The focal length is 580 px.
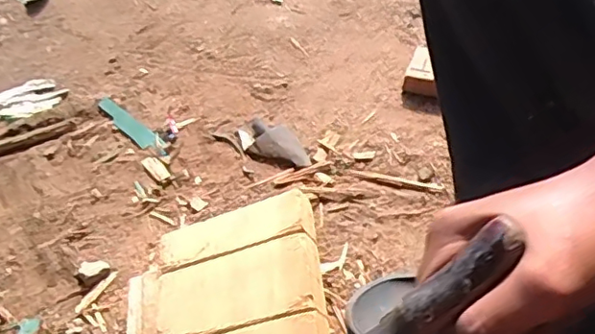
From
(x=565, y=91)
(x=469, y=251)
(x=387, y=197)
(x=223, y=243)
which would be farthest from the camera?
(x=387, y=197)

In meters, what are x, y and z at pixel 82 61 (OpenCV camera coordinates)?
(-0.301, -0.147, 0.812)

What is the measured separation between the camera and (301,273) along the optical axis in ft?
1.324

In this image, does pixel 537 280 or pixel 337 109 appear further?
pixel 337 109

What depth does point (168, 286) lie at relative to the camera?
44.7cm

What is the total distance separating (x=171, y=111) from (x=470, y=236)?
55.8 centimetres

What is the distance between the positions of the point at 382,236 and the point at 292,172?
127 millimetres

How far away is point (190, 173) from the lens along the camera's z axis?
0.683 metres

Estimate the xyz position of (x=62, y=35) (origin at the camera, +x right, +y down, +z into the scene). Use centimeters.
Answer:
(-34.3, -19.1, 85.0)

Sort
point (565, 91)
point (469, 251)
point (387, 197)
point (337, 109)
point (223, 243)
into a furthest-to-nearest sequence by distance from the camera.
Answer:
point (337, 109), point (387, 197), point (223, 243), point (565, 91), point (469, 251)

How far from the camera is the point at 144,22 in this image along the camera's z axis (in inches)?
33.77

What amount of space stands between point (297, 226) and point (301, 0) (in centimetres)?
52.8

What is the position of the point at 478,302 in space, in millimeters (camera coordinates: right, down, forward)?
(72, 54, 231)

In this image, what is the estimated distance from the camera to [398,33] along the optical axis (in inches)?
31.60

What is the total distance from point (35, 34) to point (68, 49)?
0.076m

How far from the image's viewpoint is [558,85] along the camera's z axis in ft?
1.233

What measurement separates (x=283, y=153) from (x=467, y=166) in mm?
263

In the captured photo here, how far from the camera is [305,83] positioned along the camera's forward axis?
757 millimetres

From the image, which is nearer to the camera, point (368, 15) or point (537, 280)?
point (537, 280)

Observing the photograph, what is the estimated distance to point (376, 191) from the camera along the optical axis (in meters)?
0.639

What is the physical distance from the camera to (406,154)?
66.7cm

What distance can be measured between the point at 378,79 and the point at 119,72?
0.351 metres

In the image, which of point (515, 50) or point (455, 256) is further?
point (515, 50)
